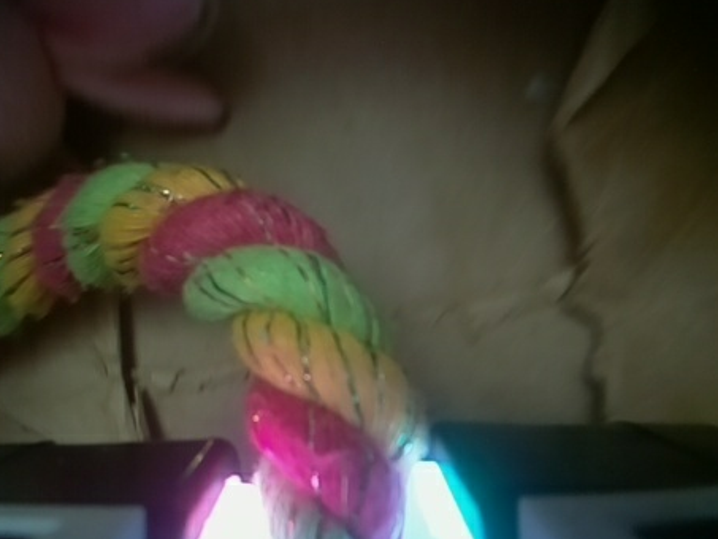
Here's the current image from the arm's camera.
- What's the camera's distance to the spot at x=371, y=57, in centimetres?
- About 12.2 cm.
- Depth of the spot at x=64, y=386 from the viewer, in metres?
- It's 0.110 m away.
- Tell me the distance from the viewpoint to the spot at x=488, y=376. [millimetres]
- It's roughly 120 mm from the lens.
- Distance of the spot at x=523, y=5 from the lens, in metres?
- Looks like 0.123 m.
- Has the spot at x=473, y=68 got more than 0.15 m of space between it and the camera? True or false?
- false
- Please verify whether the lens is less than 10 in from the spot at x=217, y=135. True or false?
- true
